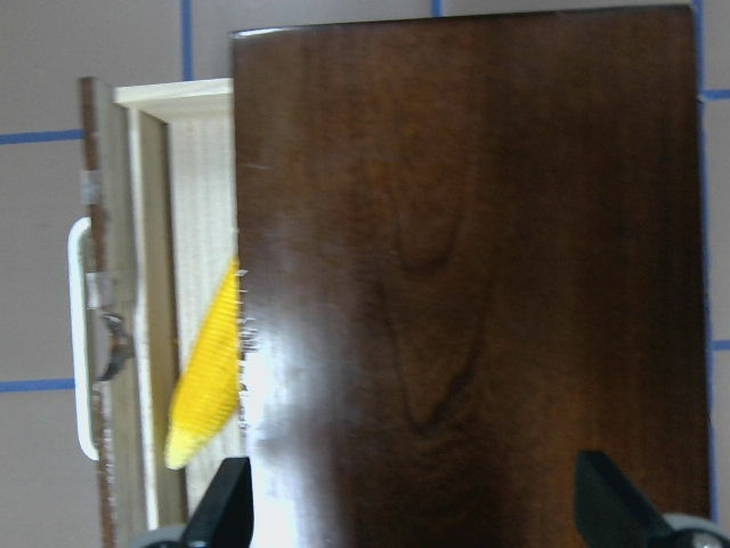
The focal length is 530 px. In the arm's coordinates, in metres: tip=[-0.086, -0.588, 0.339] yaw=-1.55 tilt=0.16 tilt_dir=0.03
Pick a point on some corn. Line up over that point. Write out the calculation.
Corn: at (203, 404)
Spot straight below the gripper: (393, 390)
Offset right in the image: about -0.126 m
Offset up in the image: about -0.018 m
Image right, in the arm's axes = (cos(yaw), sin(yaw)) = (cos(-1.55), sin(-1.55)) = (0.021, -1.000)
Image up, in the arm's axes = (-sin(yaw), cos(yaw)) = (1.000, 0.021)
Move = offset right * image right + offset up * image up = -0.126 * (0.021, -1.000) + (-0.018) * (1.000, 0.021) = (-0.021, 0.126) m
New position = tip + move = (-0.086, -0.588) + (-0.021, 0.126) = (-0.107, -0.462) m
Length of the move = sqrt((-0.021)^2 + 0.126^2) = 0.128 m
Lined up to begin with (within 0.02 m)? 0.128 >= 0.02, so no
